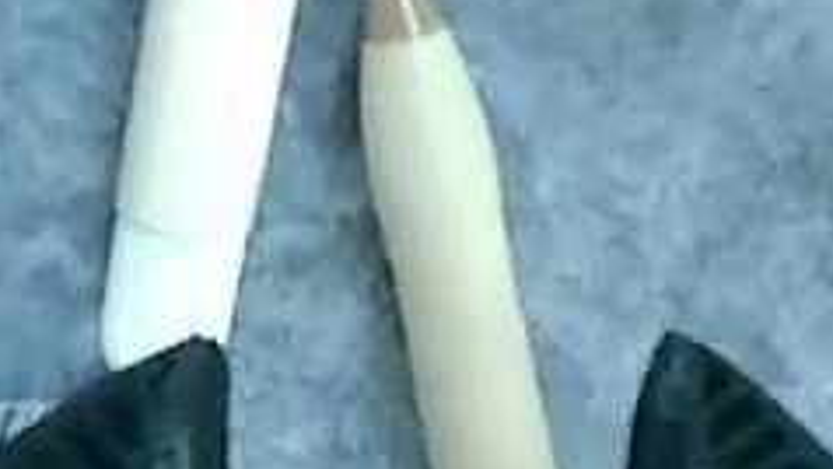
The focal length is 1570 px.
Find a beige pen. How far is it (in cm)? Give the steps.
Position in the image: (428, 152)
Edge pixels: (432, 465), (552, 441)
Size in pixels = √((552 − 432)² + (465 − 441)²) = 122 px
True size ≈ 1.1 cm
Distance = focal length × true size / size in pixels = 1570 × 1.1 / 122 = 14.2 cm
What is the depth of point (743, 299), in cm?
14.4
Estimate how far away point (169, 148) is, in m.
0.132
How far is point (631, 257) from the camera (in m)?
0.143
